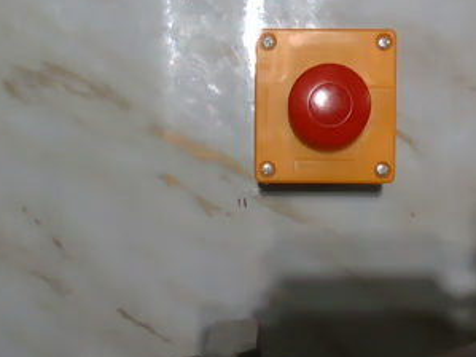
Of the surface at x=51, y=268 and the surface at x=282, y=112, the surface at x=51, y=268 is lower.
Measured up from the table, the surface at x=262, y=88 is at 6.2 centimeters.
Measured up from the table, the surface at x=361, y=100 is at 8.4 centimeters.
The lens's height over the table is 43.1 centimeters.
